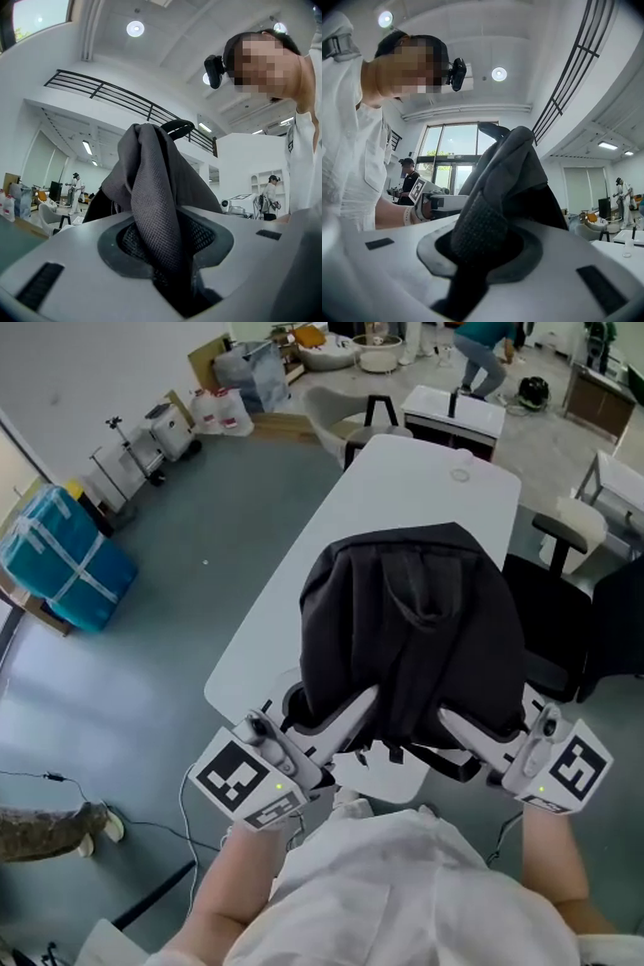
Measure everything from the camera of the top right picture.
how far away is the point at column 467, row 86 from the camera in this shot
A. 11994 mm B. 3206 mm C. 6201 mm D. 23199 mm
B
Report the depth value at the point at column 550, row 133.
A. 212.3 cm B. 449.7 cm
A
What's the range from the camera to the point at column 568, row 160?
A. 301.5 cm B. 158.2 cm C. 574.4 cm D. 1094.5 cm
A
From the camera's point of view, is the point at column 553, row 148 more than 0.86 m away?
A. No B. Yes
B
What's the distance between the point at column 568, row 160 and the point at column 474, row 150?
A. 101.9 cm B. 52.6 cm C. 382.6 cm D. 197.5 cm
C
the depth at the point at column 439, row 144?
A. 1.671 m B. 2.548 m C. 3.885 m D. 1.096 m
C
